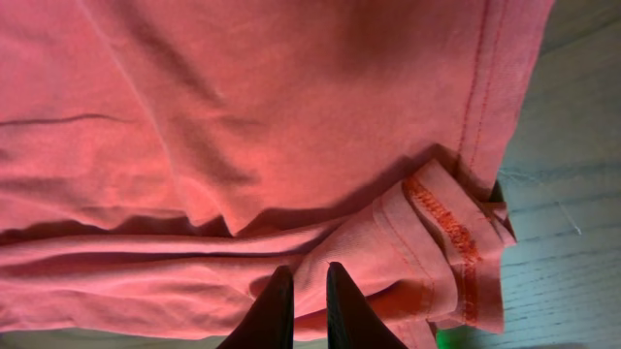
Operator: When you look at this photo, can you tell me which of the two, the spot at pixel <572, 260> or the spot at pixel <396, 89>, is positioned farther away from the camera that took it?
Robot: the spot at pixel <572, 260>
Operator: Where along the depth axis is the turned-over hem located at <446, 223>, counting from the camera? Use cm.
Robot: 14.4 cm
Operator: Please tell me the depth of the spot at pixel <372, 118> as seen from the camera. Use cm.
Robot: 14.4 cm
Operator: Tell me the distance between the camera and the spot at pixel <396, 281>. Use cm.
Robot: 16.9 cm
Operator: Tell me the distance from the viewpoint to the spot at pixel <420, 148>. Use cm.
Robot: 14.7 cm
